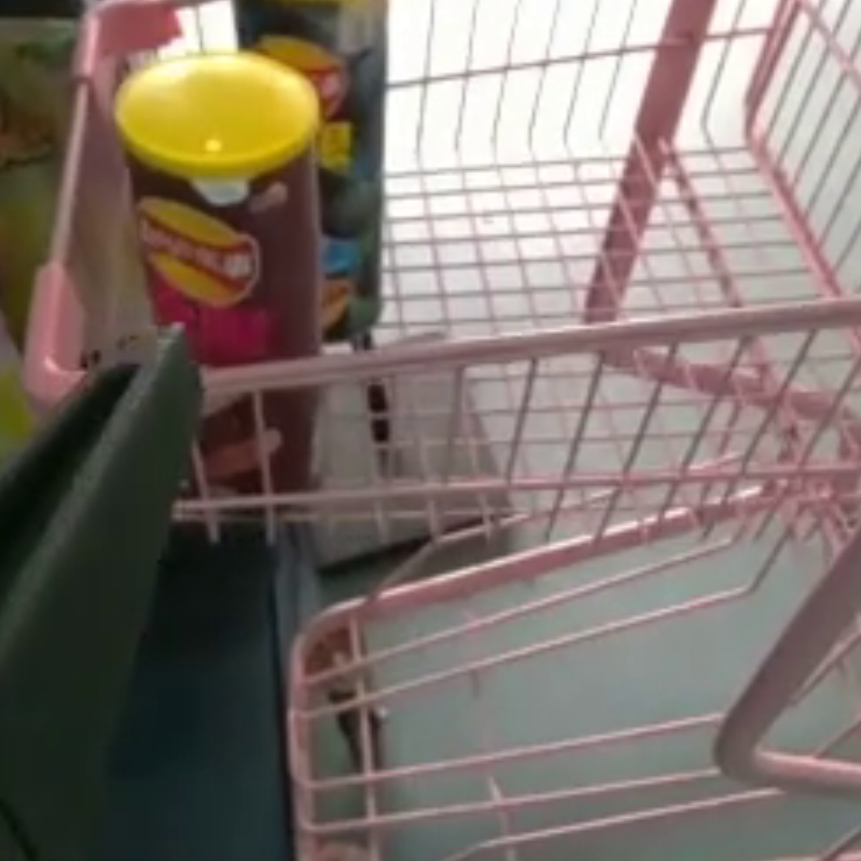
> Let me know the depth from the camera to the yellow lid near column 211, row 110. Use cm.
approx. 38.9 centimetres
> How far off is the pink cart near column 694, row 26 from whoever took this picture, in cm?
approx. 74.3 centimetres
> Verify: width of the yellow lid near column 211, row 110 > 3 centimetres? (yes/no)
yes
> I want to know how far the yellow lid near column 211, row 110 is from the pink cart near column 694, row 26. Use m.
approx. 0.437 metres
